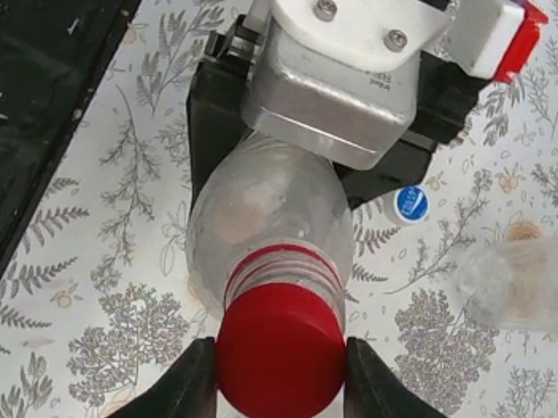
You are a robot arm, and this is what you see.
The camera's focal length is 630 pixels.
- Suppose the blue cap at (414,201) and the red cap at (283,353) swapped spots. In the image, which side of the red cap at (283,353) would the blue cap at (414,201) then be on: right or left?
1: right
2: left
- 2
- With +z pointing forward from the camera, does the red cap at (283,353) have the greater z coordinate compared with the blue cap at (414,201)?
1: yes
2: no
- 2
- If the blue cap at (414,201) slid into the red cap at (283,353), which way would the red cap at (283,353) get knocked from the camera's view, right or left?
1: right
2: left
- 2
